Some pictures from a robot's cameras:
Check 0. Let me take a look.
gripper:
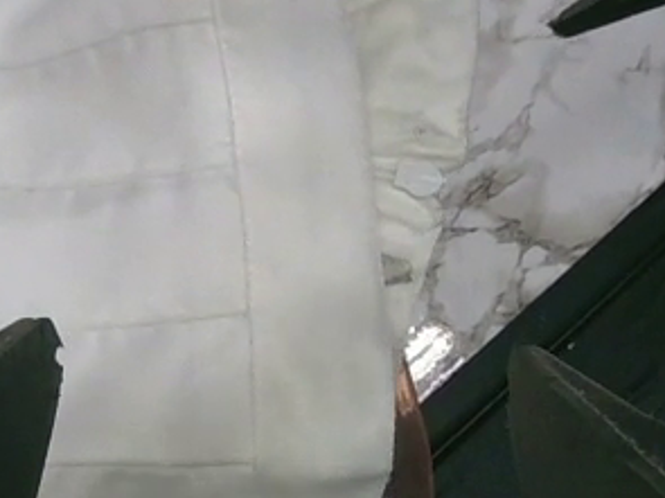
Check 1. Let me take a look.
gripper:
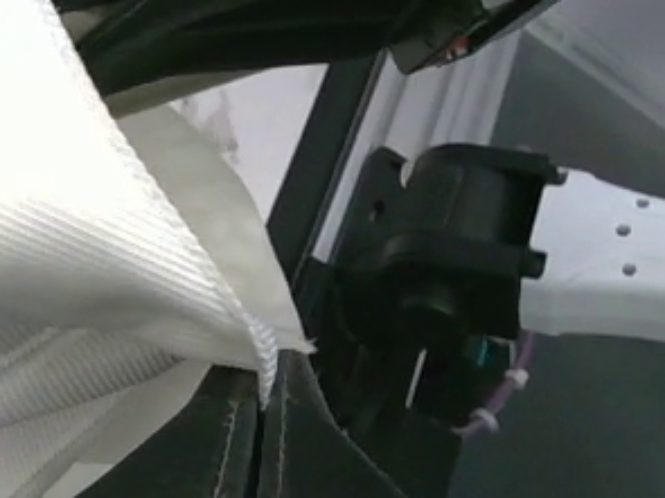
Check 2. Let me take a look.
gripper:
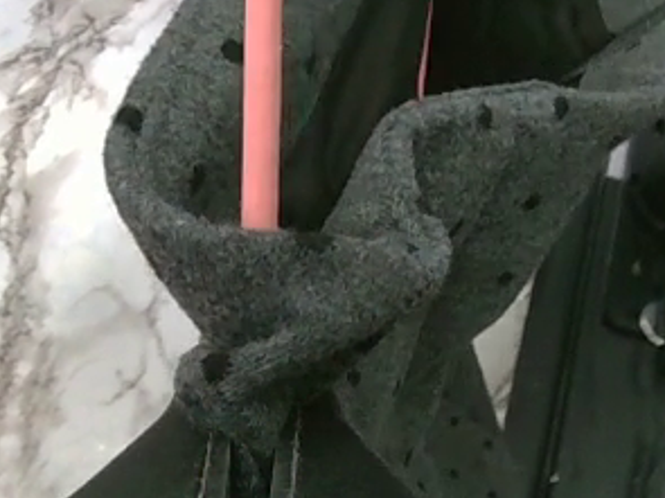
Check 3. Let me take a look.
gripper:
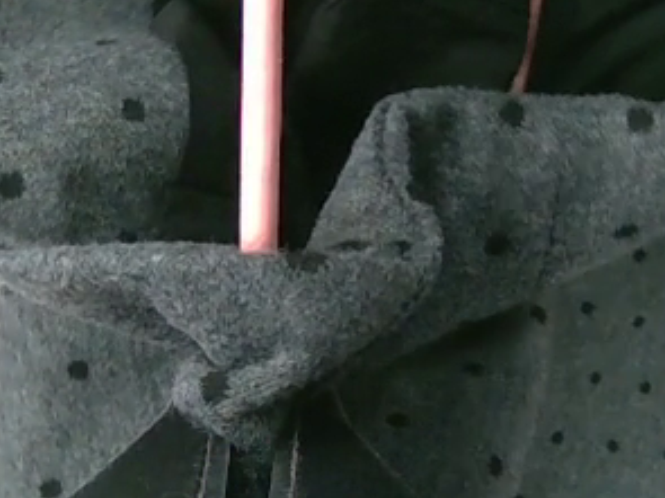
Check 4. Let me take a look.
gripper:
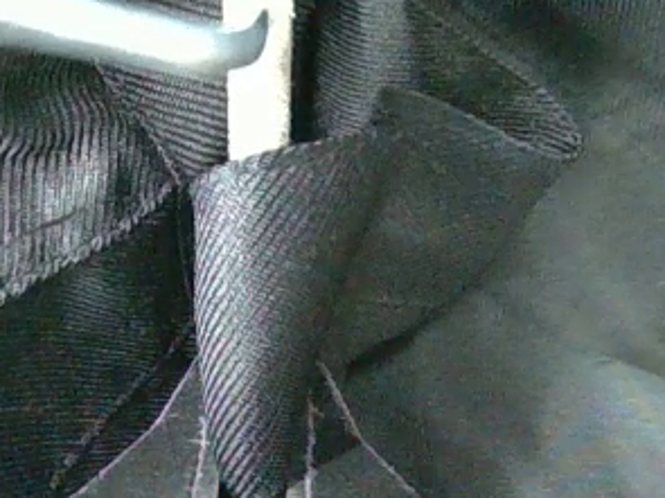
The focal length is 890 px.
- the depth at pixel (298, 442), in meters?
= 0.099
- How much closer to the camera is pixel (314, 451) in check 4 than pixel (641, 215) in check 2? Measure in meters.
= 0.437
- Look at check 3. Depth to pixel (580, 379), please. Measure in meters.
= 0.182
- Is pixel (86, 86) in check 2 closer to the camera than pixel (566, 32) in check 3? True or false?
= false
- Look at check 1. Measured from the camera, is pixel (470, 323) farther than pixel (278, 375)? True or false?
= true
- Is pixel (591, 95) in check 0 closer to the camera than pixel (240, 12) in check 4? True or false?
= false
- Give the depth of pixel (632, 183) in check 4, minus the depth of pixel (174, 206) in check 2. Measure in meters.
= 0.085
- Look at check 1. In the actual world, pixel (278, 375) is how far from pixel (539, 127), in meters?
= 0.538
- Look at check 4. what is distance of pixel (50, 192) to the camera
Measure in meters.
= 0.109
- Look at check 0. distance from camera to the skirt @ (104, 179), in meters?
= 0.221
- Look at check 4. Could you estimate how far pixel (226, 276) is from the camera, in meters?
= 0.094
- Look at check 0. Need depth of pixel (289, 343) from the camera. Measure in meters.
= 0.205
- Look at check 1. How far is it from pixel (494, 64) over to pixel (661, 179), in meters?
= 0.165
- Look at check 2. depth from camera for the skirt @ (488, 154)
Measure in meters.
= 0.128
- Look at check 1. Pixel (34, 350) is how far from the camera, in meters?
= 0.154
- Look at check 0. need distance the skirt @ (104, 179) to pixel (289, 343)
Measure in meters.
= 0.064
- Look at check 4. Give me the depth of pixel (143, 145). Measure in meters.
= 0.115
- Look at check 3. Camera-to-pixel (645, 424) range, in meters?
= 0.189
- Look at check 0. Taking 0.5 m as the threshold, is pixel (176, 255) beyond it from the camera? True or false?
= false
